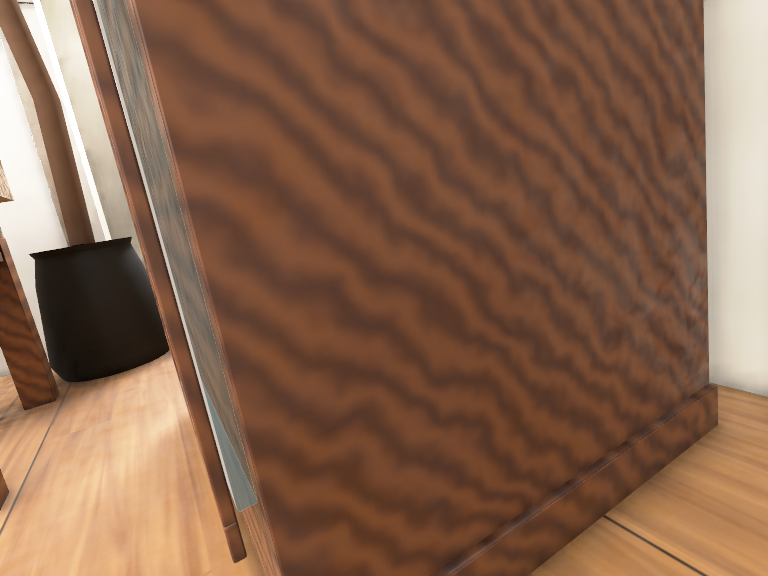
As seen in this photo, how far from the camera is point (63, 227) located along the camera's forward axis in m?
1.548

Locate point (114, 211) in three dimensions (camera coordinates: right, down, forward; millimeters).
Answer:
(-1304, -370, 2082)

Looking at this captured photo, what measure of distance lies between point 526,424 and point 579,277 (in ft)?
0.512

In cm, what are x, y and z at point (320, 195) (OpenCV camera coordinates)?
(-4.3, -6.3, 29.1)

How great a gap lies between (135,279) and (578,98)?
1.379m

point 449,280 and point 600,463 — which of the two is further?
point 600,463

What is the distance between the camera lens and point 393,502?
0.347m

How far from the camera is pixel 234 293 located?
0.270m

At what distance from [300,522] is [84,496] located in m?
0.600

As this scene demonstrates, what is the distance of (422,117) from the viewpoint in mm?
325

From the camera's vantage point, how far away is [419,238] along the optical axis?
335 mm

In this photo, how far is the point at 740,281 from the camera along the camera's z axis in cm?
63.9

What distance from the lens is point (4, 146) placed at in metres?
1.463

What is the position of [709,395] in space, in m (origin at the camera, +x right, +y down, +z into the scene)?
(0.438, 0.145, 0.579)

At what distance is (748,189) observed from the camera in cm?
60.4

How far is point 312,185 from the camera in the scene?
288mm

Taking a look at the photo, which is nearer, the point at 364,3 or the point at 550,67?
the point at 364,3

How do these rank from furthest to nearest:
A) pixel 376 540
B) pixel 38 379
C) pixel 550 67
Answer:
pixel 38 379 > pixel 550 67 > pixel 376 540

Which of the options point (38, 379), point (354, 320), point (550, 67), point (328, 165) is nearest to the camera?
point (328, 165)

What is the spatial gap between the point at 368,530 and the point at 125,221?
223.1 cm

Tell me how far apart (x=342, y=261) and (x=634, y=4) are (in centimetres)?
41.3

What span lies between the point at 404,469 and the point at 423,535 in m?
0.068

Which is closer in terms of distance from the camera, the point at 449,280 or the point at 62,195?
the point at 449,280
